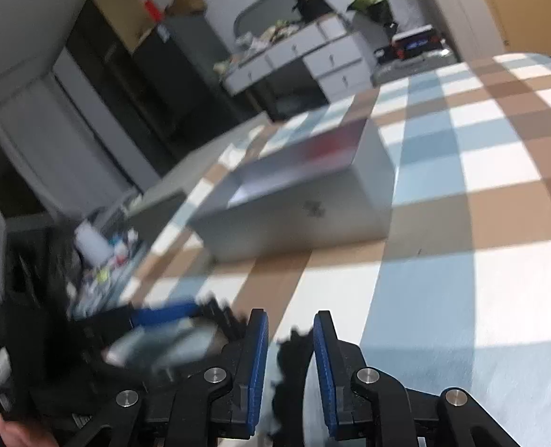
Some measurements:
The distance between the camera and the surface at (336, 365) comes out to eight centimetres.
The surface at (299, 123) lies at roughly sixty-four centimetres from the camera.
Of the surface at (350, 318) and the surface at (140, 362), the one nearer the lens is the surface at (350, 318).
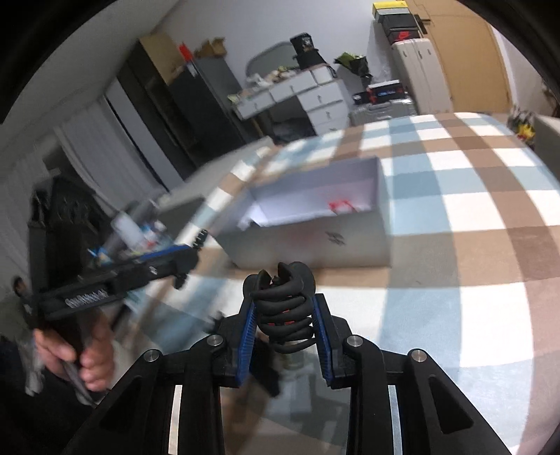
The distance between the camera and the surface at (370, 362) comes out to six centimetres.
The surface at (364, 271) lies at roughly eighteen centimetres from the camera.
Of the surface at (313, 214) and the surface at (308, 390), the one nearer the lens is the surface at (308, 390).
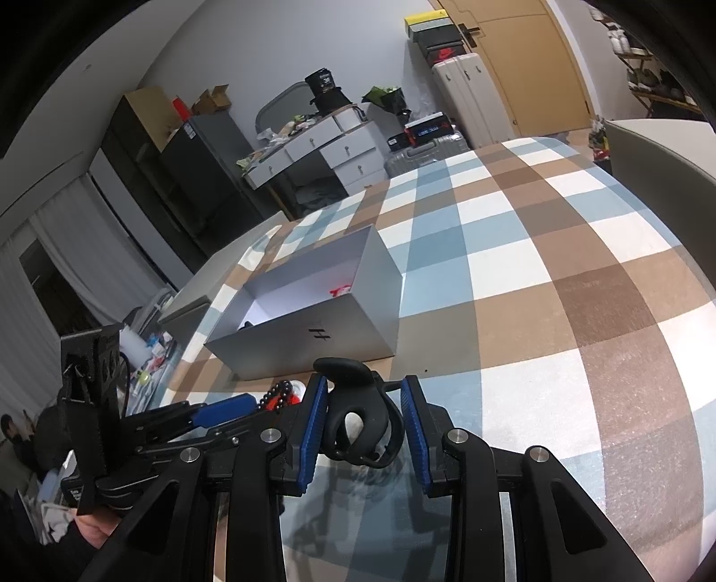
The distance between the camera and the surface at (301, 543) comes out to twelve centimetres.
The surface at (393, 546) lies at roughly ten centimetres from the camera.
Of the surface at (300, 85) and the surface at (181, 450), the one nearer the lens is the surface at (181, 450).
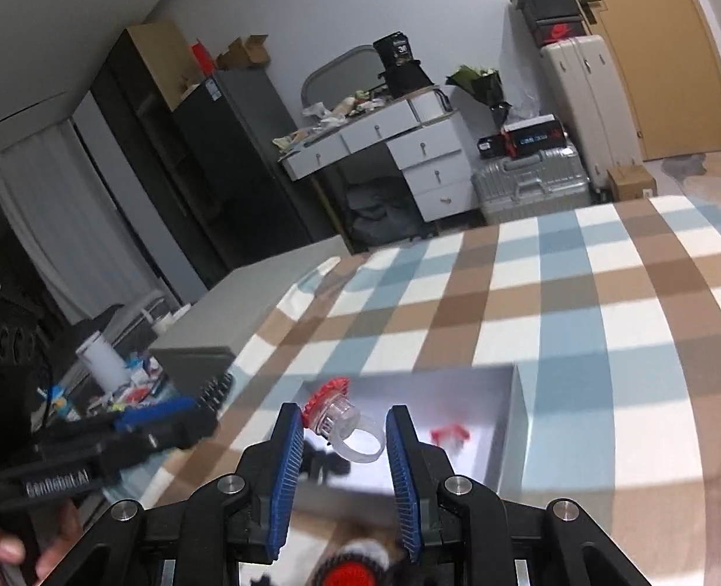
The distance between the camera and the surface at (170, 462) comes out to thirty-eight centimetres.
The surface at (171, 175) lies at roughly two hundred thirty-four centimetres from the camera.
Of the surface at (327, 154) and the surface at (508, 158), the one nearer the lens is the surface at (508, 158).
